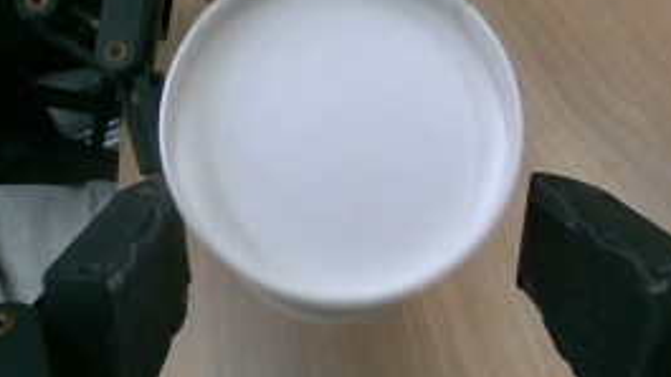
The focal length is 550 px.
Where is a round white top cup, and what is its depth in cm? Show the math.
Pixel: (343, 135)
Edges: (215, 2), (467, 254)
Size in pixels = sqrt((467 - 215)^2 + (254 - 2)^2) = 356 px
Physical size ≈ 5.5 cm
Distance from the camera = focal length * physical size / size in pixels = 550 * 5.5 / 356 = 8.5 cm
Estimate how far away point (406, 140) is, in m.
0.083
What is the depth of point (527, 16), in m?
0.280
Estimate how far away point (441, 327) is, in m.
0.209
